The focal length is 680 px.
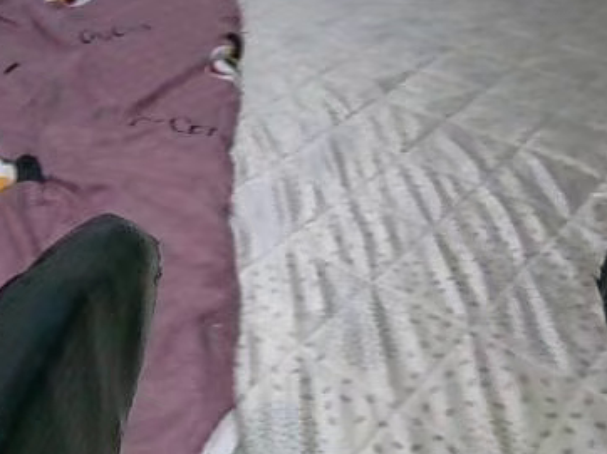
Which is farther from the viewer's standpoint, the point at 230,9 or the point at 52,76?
the point at 230,9

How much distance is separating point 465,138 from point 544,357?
320 millimetres

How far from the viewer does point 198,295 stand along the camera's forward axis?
1.826 ft

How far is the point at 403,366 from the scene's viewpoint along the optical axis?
538mm

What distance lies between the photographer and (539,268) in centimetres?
61.8

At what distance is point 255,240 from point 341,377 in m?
0.176

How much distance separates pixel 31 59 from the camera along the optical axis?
2.872ft

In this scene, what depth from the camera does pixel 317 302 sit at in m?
0.591

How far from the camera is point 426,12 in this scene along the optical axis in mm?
1061

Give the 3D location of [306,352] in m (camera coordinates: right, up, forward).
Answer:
(0.002, -0.101, 0.550)

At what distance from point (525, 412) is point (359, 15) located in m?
0.720

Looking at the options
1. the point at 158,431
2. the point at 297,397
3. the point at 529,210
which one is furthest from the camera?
the point at 529,210

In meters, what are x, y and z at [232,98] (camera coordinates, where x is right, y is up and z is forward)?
(-0.086, 0.156, 0.829)

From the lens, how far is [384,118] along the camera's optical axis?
817mm

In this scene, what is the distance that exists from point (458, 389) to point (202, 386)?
19.4 centimetres

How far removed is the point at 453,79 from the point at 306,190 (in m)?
0.307

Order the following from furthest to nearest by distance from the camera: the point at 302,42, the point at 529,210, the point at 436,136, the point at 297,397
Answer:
the point at 302,42 → the point at 436,136 → the point at 529,210 → the point at 297,397

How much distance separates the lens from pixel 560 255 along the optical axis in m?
0.631

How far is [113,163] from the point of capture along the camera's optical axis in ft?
2.278

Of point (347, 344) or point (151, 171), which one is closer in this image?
point (347, 344)

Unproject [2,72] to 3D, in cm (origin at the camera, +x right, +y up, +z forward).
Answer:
(-37.1, 19.0, 85.4)

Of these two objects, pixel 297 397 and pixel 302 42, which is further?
pixel 302 42

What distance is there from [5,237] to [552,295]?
494mm
